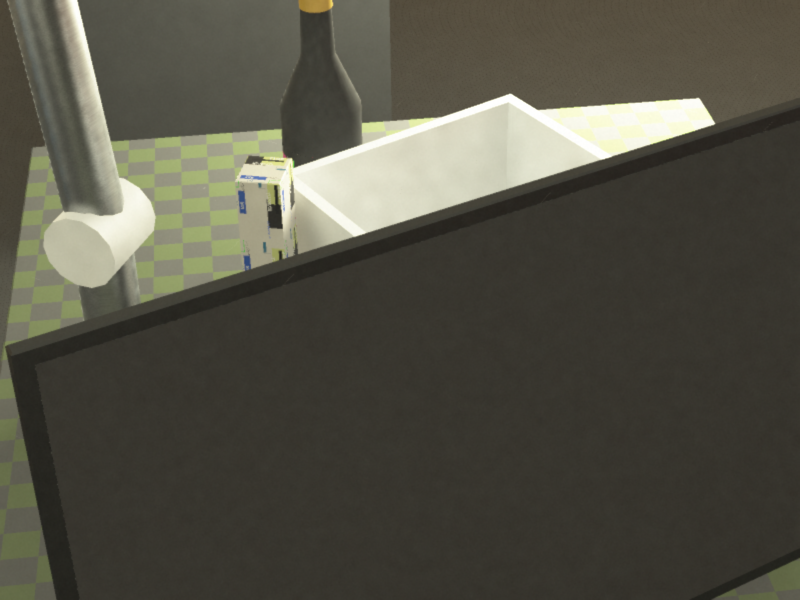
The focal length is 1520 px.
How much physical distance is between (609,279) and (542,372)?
6.0 centimetres

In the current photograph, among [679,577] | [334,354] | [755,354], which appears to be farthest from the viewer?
[679,577]

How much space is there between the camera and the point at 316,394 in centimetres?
72.6

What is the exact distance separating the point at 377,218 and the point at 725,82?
1.912 m

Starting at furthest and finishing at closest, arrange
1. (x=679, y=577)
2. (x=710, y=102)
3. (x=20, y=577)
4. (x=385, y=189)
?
(x=710, y=102)
(x=385, y=189)
(x=20, y=577)
(x=679, y=577)

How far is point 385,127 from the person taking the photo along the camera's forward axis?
176.4 cm

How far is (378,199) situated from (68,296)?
32.8 centimetres

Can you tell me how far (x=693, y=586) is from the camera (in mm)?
979

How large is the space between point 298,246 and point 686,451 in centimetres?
54.3

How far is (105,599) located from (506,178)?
85.2 centimetres

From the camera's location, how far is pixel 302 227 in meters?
1.336

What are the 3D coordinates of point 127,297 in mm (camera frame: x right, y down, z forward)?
(-232, -2, 1294)

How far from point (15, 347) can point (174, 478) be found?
0.370 ft

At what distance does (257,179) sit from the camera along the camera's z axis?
1.260 meters

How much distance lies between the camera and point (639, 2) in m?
3.496

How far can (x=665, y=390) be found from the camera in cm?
86.0

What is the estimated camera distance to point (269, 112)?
2.452 m

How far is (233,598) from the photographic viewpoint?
0.768 metres

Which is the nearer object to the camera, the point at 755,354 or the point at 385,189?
the point at 755,354

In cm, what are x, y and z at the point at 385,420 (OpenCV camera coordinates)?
(-0.7, 6.0, 75.8)

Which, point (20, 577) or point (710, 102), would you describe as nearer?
point (20, 577)

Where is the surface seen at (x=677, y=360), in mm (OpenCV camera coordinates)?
(156, 34, 852)

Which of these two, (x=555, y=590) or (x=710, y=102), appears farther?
(x=710, y=102)
